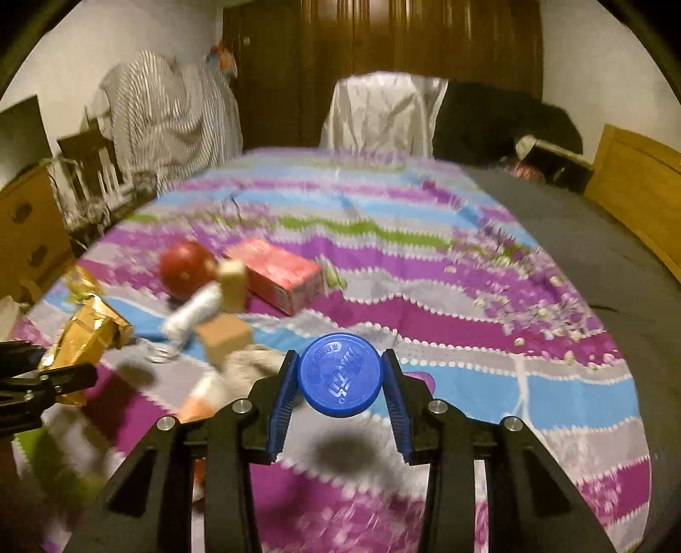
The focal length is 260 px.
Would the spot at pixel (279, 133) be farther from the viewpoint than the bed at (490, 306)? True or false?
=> true
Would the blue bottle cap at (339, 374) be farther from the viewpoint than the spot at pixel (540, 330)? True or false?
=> false
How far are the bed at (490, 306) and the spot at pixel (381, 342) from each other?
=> 14.9 centimetres
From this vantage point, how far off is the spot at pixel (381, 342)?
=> 22.8 centimetres
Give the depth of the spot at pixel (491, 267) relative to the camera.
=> 34.0 centimetres
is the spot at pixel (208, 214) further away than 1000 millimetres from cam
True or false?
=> false
